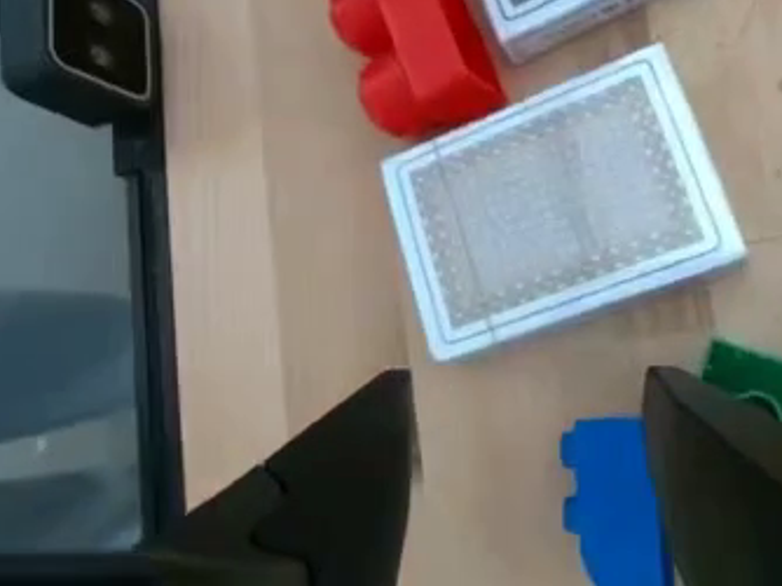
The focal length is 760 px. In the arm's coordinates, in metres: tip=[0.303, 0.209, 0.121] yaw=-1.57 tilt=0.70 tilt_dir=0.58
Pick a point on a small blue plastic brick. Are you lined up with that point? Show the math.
Small blue plastic brick: at (619, 512)
Spot straight below the gripper: (659, 410)
Error right in the picture ~ -0.005 m
Error up in the picture ~ -0.024 m
Picture right, in the arm's axes = (cos(yaw), sin(yaw)) = (cos(-1.57), sin(-1.57)) = (0.001, -1.000)
Picture up, in the arm's axes = (-sin(yaw), cos(yaw)) = (1.000, 0.001)
Move = error right * picture right + error up * picture up = -0.005 * (0.001, -1.000) + (-0.024) * (1.000, 0.001) = (-0.024, 0.005) m
New position = tip + move = (0.303, 0.209) + (-0.024, 0.005) = (0.279, 0.214) m
Length of the move = sqrt((-0.024)**2 + 0.005**2) = 0.025 m
Lined up (within 0.02 m)? 0.025 >= 0.02, so no
